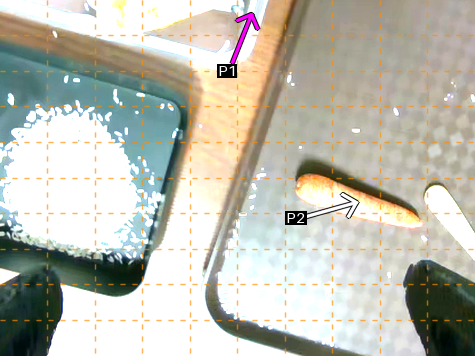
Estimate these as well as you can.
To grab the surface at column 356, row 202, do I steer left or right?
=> Right, I think.
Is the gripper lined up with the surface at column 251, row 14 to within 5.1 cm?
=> Yes
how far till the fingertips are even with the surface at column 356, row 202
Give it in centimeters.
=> Looks like 21.5 cm.
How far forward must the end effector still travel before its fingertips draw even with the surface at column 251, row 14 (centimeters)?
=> Around 29.5 cm to go.
